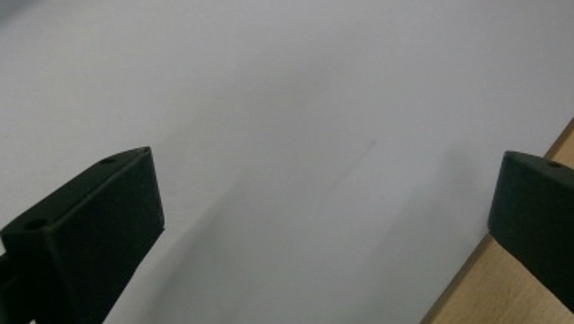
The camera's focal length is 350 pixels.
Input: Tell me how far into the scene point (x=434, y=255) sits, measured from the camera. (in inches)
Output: 4.1 in.
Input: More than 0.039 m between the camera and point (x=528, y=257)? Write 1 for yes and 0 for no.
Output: 1
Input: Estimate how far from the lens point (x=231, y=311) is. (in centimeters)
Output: 10.5 cm.
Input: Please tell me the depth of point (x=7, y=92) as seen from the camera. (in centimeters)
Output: 14.9 cm.
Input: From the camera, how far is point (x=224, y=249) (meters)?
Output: 0.113 m.
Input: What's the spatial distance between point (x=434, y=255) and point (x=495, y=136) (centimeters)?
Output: 4.9 cm.
